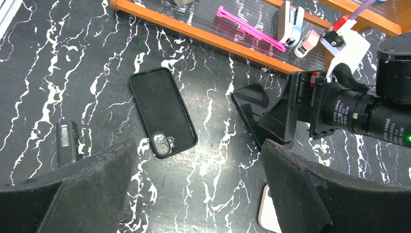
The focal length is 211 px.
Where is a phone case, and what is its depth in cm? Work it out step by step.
Position in the image: (162, 112)
Opposite edges: (147, 70), (178, 152)
Size in pixels = √((178 − 147)² + (152 − 70)²) = 88 px
Real size ≈ 15.3 cm
Distance = focal length × real size ÷ size in pixels = 211 × 15.3 ÷ 88 = 36.7 cm
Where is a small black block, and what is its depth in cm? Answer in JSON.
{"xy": [67, 141], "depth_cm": 30.0}
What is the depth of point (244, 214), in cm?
35.1
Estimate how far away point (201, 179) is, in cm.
34.7
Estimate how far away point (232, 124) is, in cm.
39.0
